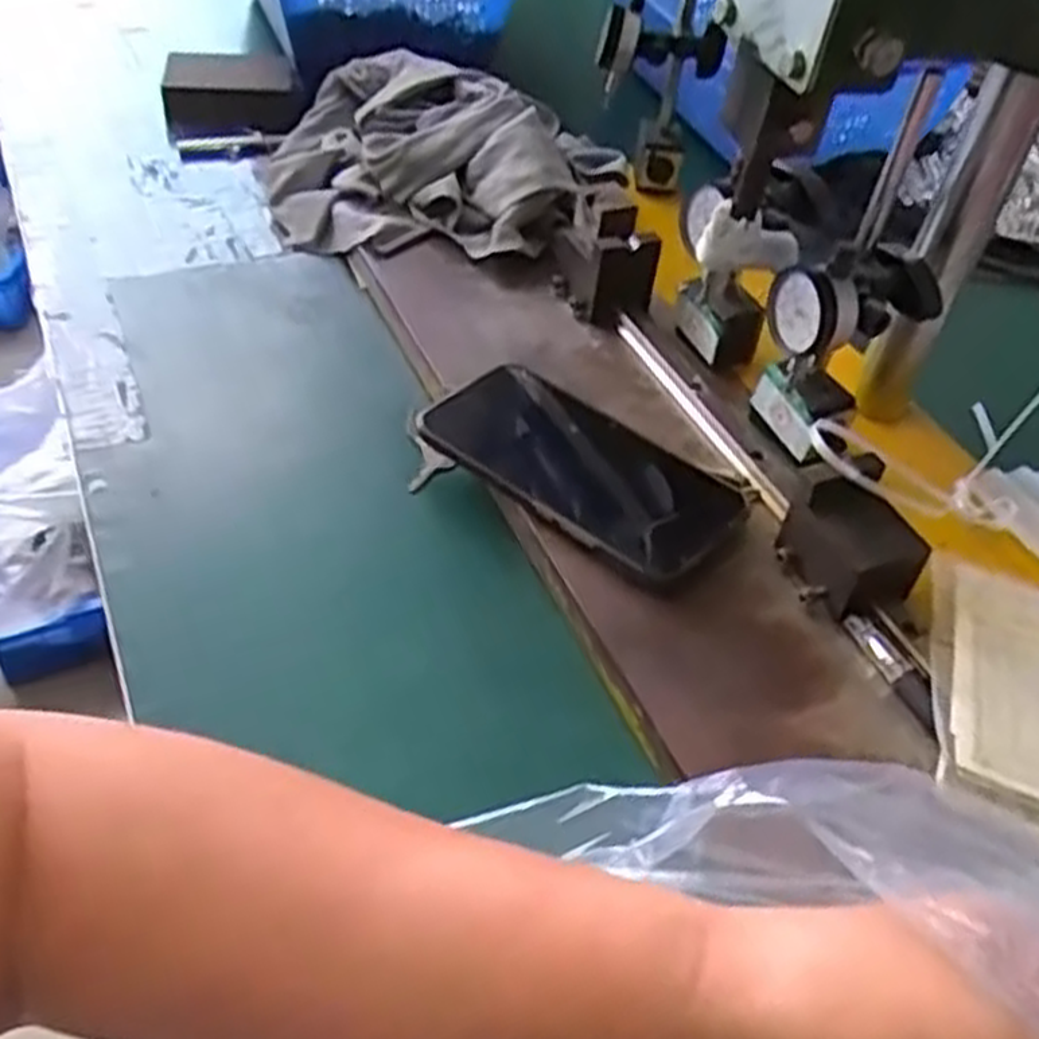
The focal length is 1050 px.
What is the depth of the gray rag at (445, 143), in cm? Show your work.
Edges: (269, 157), (623, 166)
Real size: about 23.5 cm
Apparent size = sqrt((623 - 269)^2 + (166 - 157)^2) = 354 px
Depth = focal length * real size / apparent size = 1050 * 23.5 / 354 = 69.7 cm
